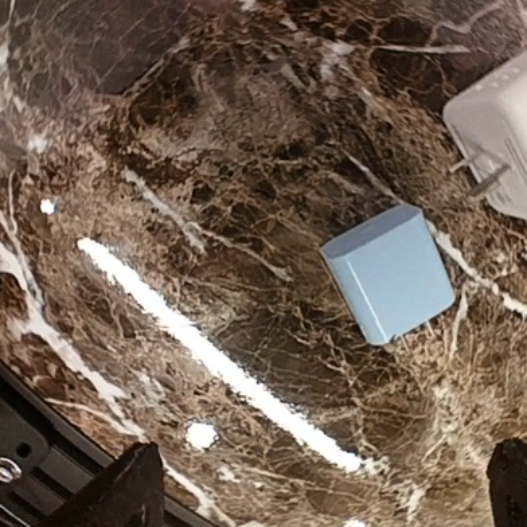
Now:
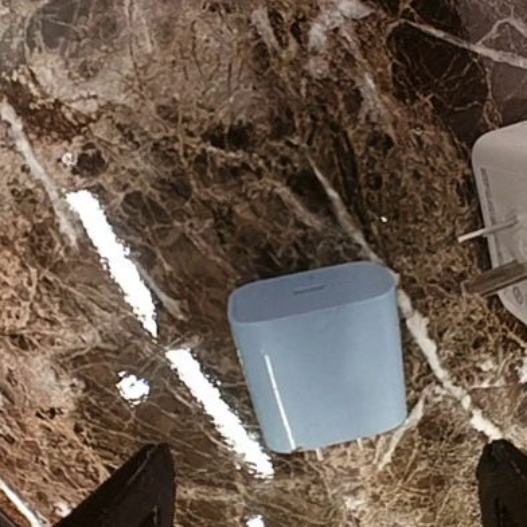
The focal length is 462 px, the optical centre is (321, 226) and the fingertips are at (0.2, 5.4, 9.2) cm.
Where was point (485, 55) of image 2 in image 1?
[433, 52]
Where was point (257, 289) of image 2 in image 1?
[335, 241]
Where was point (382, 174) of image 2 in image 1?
[391, 147]
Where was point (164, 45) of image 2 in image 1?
[231, 104]
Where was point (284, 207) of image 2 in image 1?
[337, 186]
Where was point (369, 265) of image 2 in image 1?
[400, 207]
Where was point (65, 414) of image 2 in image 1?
[217, 384]
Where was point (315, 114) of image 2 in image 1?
[339, 122]
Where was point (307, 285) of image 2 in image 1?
[366, 228]
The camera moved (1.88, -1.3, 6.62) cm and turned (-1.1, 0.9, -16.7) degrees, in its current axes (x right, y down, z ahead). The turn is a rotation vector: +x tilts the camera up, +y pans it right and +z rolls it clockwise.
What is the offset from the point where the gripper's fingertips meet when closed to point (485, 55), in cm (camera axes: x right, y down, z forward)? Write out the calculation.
Same point in image 1: (433, 52)
Lens distortion: too large to triangulate
Estimated depth: about 12.4 cm
Right of the camera: about 4.9 cm
Down from the camera: about -5.0 cm
Offset = (right, down, depth) - fingertips = (4.9, -5.0, 12.4) - (0.2, 5.4, 9.2) = (4.7, -10.4, 3.2) cm
If I closed now, would that point be between the fingertips? no
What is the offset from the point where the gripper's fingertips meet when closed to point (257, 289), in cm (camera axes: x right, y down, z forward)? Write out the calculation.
Same point in image 1: (335, 241)
Lens distortion: small
Without the rotation = (335, 241) rotated by (1.1, -0.9, 16.7) degrees = (324, 235)
Disparity in x = 324 - 257 = 67 px
Pixels from centre = 324 - 321 = 3 px
Depth = (focal length * move right - pixels from centre * move ahead) / disparity = (462 * 1.88 - 3 * 6.62) / 67 = (868.56 - 19.86) / 67 = 848.7 / 67 = 12.7 cm
Right of the camera = (x - centre x) * depth / focal length = (257 - 321) * 12.7 / 462 = -1.8 cm
Down from the camera = (y - centre y) * depth / focal length = (289 - 226) * 12.7 / 462 = 1.7 cm
Offset = (right, down, depth) - fingertips = (-1.8, 1.7, 12.7) - (0.2, 5.4, 9.2) = (-2.0, -3.7, 3.5) cm
If I closed now, would that point be between the fingertips? no
